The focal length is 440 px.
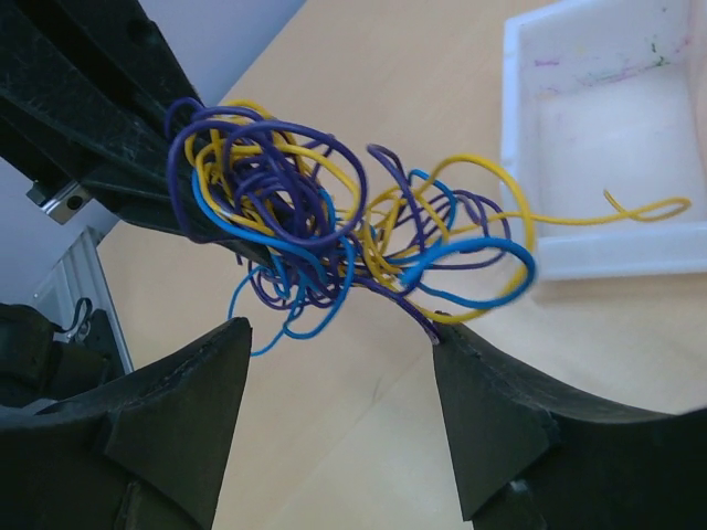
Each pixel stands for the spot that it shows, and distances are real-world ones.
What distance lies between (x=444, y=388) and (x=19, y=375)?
0.455 m

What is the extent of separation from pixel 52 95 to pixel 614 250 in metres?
0.268

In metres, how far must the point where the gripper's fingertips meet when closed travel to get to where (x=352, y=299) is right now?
0.229

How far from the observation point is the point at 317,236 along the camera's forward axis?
0.417 feet

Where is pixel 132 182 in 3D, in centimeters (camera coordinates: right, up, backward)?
(-7.7, 2.9, -14.9)

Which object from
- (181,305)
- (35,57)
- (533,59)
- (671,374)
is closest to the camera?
(35,57)

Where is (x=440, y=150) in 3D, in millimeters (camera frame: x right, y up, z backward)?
(76, 106, -394)

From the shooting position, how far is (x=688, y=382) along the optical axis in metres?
0.239

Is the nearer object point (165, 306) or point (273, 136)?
point (273, 136)

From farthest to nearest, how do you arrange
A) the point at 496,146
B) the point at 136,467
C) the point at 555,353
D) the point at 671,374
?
the point at 496,146
the point at 555,353
the point at 671,374
the point at 136,467

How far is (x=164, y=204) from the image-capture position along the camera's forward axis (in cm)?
16.2

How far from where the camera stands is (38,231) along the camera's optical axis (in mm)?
666

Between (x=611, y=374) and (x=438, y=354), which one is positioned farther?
(x=611, y=374)

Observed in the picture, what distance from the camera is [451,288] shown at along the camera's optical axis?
1.099ft

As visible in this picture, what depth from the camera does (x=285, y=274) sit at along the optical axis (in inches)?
5.30

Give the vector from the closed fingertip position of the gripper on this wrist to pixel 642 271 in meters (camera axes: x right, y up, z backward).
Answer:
(0.167, 0.018, -0.095)

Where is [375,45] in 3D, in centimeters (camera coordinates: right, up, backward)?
(2.2, 25.8, -50.4)

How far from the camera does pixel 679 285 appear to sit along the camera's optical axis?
0.259 m

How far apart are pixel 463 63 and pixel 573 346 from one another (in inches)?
11.45

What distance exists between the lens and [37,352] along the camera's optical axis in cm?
42.9

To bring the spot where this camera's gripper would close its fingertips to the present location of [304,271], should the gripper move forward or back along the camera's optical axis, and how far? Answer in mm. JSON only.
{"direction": "back", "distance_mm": 20}

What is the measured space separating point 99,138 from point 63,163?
0.034m

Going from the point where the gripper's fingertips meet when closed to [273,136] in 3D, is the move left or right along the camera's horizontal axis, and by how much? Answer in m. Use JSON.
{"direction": "left", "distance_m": 0.018}

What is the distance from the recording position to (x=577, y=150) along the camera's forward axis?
0.323 meters

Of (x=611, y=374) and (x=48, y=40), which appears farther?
(x=611, y=374)

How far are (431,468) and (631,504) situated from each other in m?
0.266

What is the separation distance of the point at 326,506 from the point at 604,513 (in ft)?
0.998
